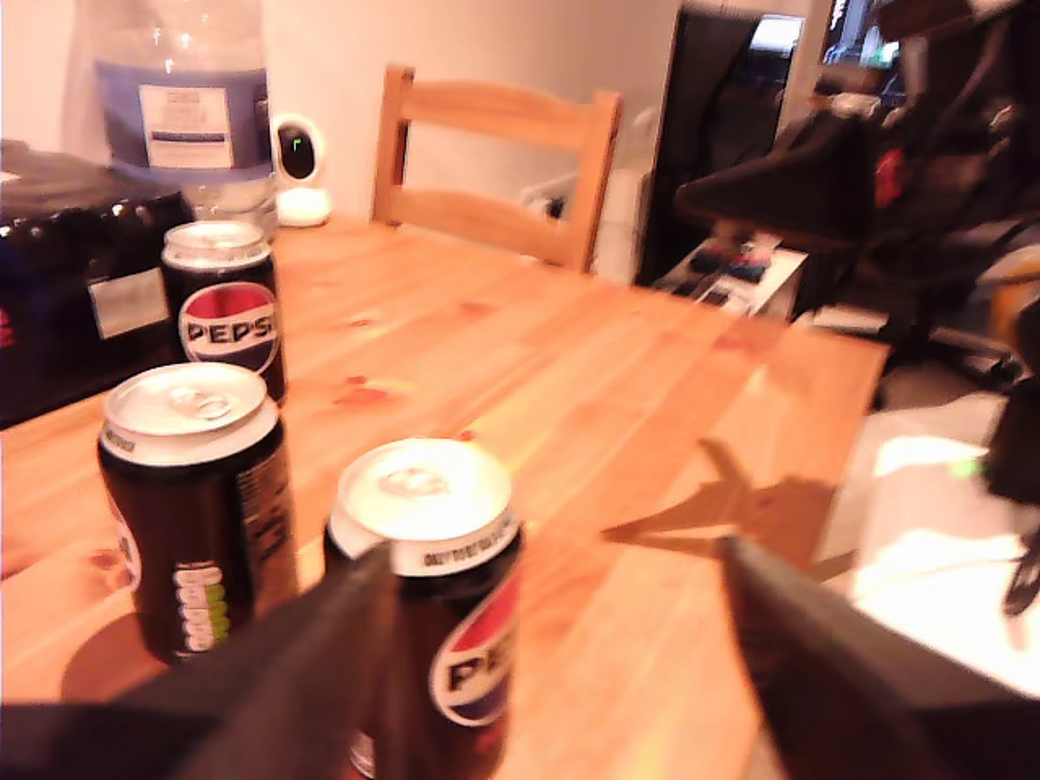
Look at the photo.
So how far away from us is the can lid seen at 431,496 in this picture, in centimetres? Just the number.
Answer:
23.3
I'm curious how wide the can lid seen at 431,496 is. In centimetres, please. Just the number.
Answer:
5.3
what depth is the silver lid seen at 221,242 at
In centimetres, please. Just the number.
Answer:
44.0
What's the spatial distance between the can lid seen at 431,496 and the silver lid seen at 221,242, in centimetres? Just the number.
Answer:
28.6
